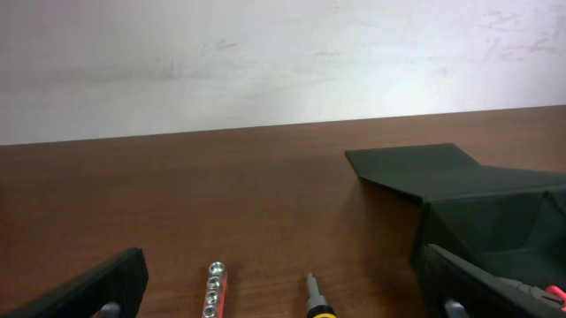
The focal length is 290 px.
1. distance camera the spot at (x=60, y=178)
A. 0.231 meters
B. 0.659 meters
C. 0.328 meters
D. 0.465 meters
D.
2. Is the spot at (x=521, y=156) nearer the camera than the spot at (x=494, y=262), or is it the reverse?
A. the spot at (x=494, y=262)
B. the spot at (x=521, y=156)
A.
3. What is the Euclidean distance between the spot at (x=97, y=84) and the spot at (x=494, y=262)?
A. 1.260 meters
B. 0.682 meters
B.
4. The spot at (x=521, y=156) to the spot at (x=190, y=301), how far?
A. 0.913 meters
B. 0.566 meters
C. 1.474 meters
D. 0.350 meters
B.
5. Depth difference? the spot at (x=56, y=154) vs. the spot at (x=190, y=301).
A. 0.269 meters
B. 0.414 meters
A.
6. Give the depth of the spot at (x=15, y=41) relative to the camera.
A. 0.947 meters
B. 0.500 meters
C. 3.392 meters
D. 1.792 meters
B.
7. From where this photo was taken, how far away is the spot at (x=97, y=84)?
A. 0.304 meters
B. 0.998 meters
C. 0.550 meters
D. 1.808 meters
C.
